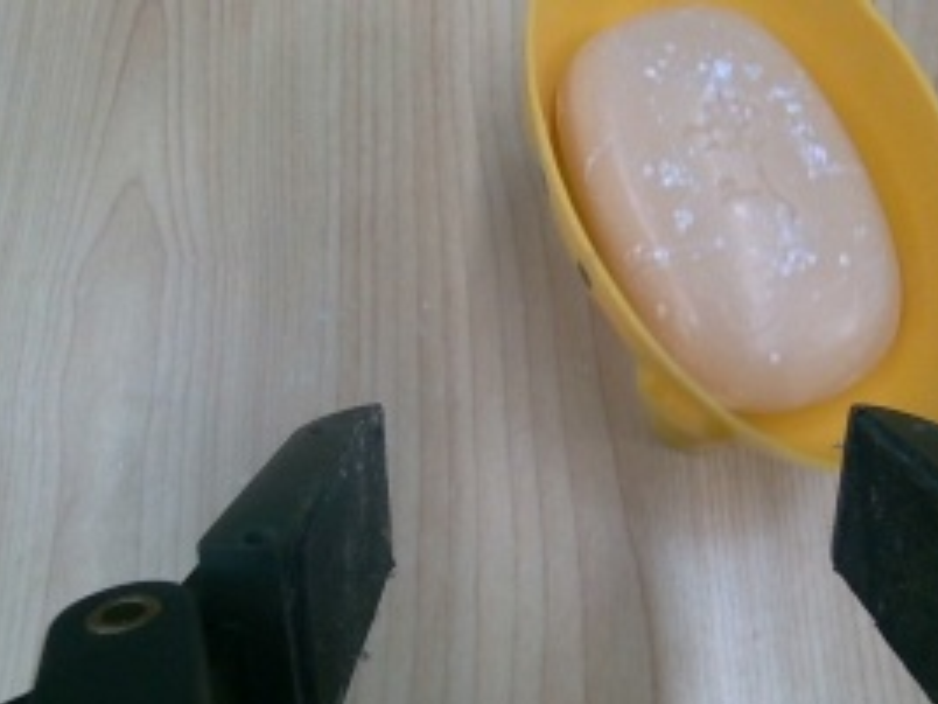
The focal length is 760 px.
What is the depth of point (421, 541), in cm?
17.5
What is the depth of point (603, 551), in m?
0.17
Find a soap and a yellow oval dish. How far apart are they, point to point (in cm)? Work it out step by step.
Soap: at (719, 180), depth ≈ 14.3 cm
Yellow oval dish: at (838, 36), depth ≈ 15.7 cm
Offset across the image ≈ 4.5 cm
Depth offset = 15.7 - 14.3 = 1.4 cm
Distance = √(offset across the image² + depth offset²) = √(4.5² + 1.4²) = 4.7 cm
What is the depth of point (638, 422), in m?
0.18
